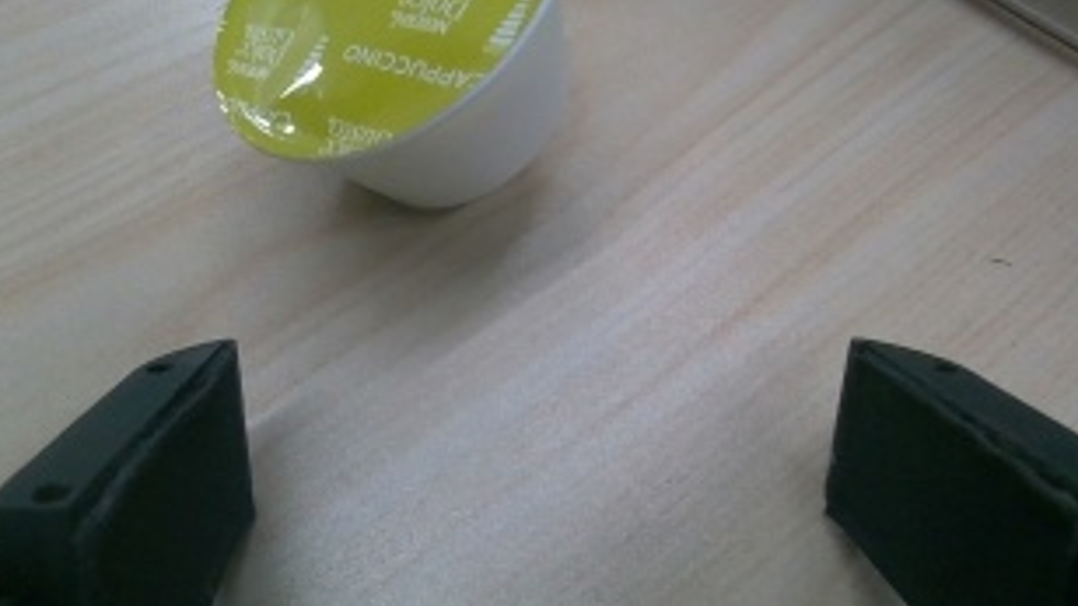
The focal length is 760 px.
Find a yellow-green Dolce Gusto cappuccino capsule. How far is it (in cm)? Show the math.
Pixel: (390, 61)
Endpoints: (215, 61), (565, 61)
Size in pixels = 565 - 215 = 350 px
Actual size ~ 5.2 cm
Distance from the camera = focal length * actual size / size in pixels = 760 * 5.2 / 350 = 11.3 cm
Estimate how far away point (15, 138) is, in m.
0.136
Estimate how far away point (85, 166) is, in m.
0.133
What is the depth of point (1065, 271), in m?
0.122
